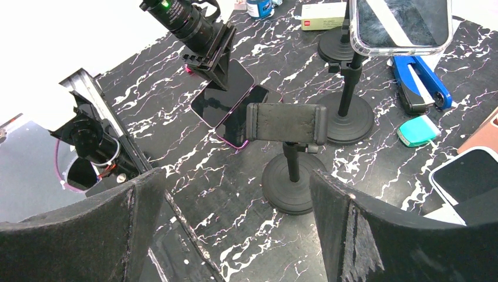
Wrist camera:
Suppose a coordinate system puts the phone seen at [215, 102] at a higher x than the blue stapler. Toward which image side, left or right, does x increase?
left

The phone is not as close as the blue stapler to which side edge of the photo, left or right?
right

